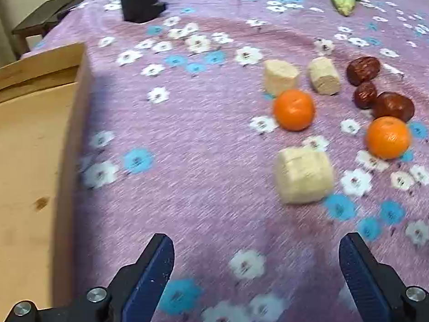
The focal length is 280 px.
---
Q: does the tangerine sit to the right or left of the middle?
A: right
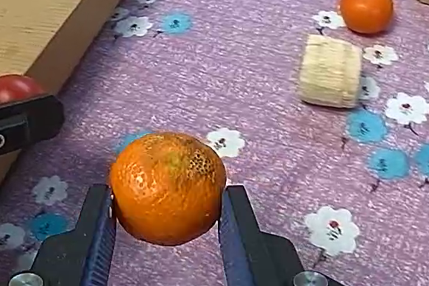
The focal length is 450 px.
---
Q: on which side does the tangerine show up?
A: right
